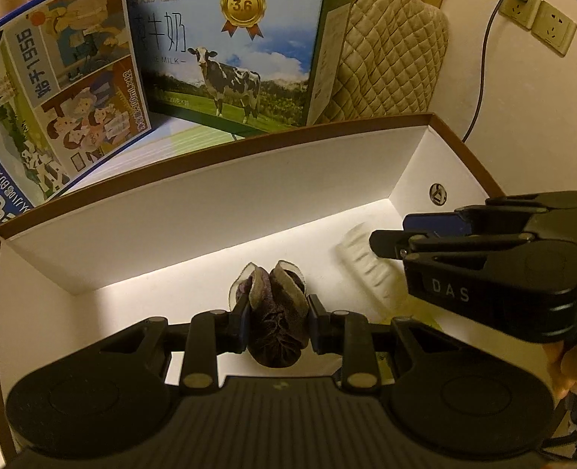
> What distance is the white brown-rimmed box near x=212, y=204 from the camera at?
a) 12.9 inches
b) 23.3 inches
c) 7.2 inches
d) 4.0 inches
c
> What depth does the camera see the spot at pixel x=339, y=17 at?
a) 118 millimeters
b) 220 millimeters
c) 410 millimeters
b
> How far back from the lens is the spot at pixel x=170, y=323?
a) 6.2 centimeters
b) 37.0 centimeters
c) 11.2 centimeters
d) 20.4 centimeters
d
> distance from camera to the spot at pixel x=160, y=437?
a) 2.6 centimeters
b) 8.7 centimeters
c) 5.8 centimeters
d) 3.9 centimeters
d
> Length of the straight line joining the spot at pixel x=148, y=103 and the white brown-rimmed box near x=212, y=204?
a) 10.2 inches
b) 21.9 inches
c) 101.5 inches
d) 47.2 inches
a
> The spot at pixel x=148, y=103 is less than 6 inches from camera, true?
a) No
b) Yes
a
